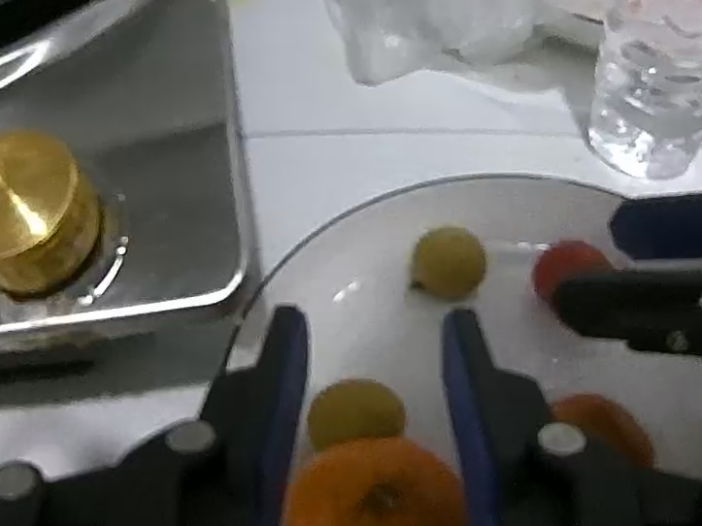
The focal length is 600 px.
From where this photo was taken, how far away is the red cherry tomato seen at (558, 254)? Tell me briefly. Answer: Looks like 19.7 centimeters.
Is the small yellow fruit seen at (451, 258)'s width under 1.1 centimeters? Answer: no
